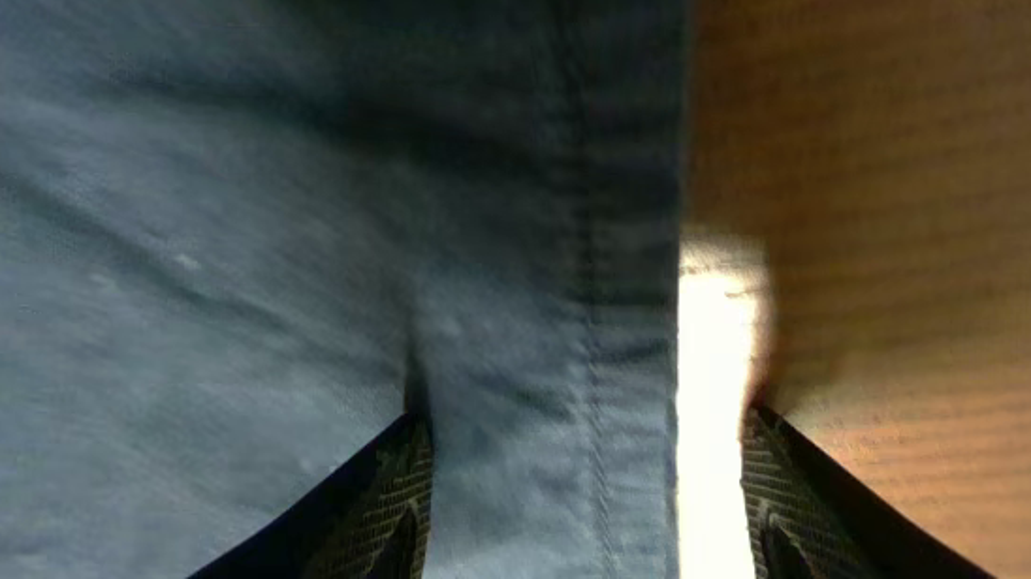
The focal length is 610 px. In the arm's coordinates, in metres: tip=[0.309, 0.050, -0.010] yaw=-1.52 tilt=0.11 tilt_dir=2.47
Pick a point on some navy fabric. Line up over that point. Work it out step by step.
Navy fabric: pixel (335, 98)
Spot straight below the gripper: (584, 442)
Gap right in the picture ≈ -0.029 m
Gap up in the picture ≈ 0.056 m
Picture right, in the arm's axes = (cos(yaw), sin(yaw)) = (cos(-1.52), sin(-1.52)) = (0.051, -0.999)
Picture up, in the arm's axes = (-sin(yaw), cos(yaw)) = (0.999, 0.051)
Move = gap right · picture right + gap up · picture up = -0.029 · (0.051, -0.999) + 0.056 · (0.999, 0.051) = (0.054, 0.032) m
Goal = tip + move = (0.309, 0.050) + (0.054, 0.032) = (0.363, 0.082) m
Length of the move = √(0.054² + 0.032²) = 0.063 m
Lined up before the move (within 0.02 m)? 0.063 ≥ 0.02, so no
